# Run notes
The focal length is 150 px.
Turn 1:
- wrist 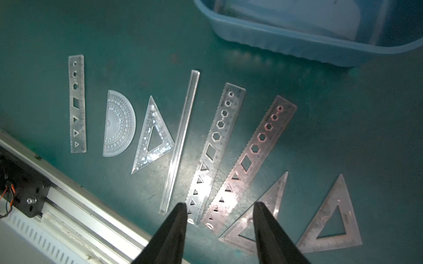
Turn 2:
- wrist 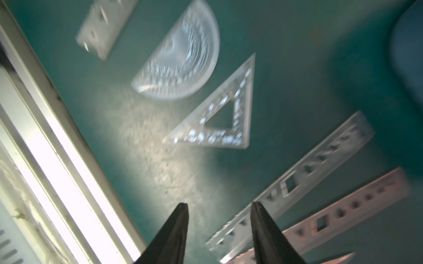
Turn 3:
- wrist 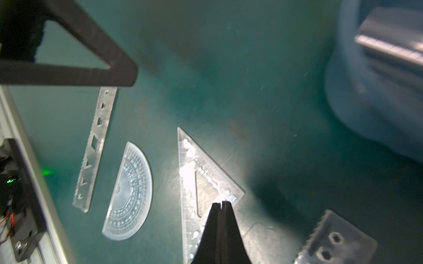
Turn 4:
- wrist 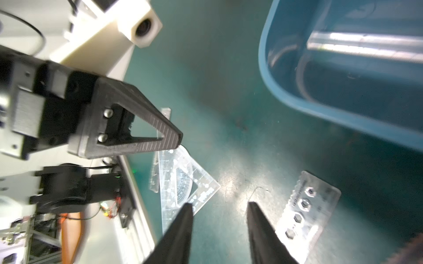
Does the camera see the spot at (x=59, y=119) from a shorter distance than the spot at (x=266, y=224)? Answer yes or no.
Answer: No.
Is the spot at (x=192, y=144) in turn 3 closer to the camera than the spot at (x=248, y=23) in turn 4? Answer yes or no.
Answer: Yes.
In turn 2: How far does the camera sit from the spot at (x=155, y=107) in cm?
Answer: 16.1
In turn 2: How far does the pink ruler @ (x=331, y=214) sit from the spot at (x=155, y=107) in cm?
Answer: 23.0
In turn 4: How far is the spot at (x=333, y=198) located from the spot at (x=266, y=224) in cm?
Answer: 9.8
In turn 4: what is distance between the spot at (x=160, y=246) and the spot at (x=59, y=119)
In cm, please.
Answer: 10.5
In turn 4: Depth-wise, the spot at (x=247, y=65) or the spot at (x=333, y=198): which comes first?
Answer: spot at (x=333, y=198)
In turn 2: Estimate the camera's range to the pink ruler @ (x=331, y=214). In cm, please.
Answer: 17.0
